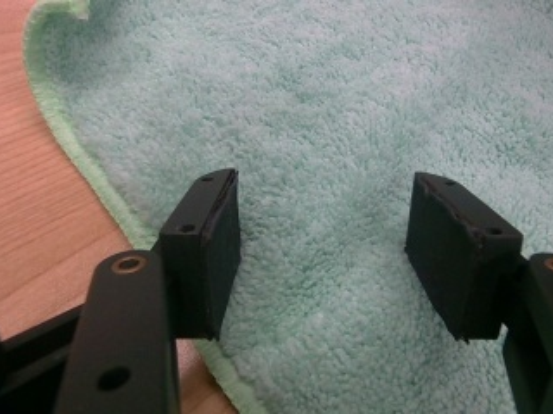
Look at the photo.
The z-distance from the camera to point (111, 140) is 11.1 cm.
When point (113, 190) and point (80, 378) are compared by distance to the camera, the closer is point (80, 378).
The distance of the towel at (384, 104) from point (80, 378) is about 11.3 cm.
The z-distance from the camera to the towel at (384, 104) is 12.5 cm.
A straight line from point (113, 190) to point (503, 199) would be 11.7 cm long.
